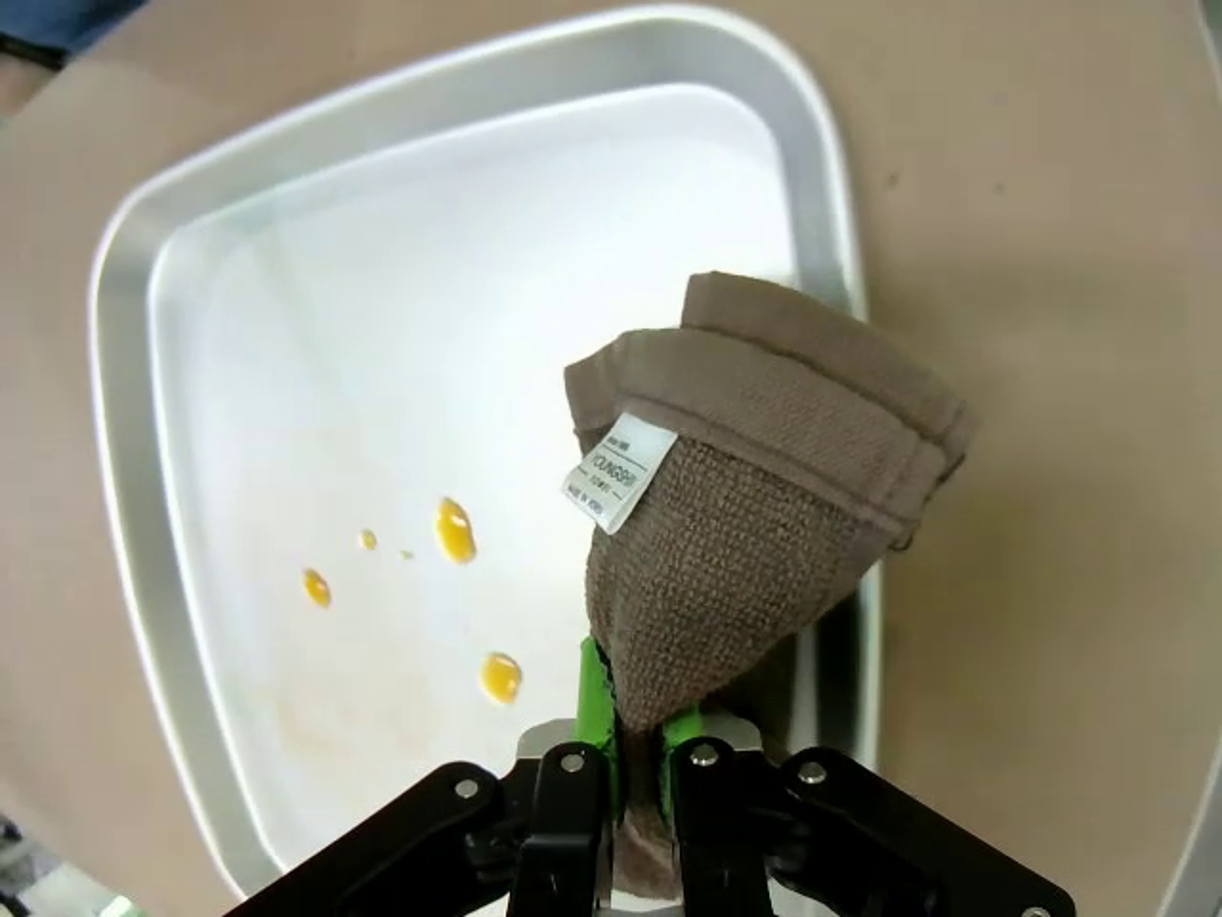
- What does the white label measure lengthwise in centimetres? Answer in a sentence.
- The length of the white label is about 1.9 cm.
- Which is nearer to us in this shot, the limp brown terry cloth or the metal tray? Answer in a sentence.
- Of the limp brown terry cloth and the metal tray, the shallower in depth is the limp brown terry cloth.
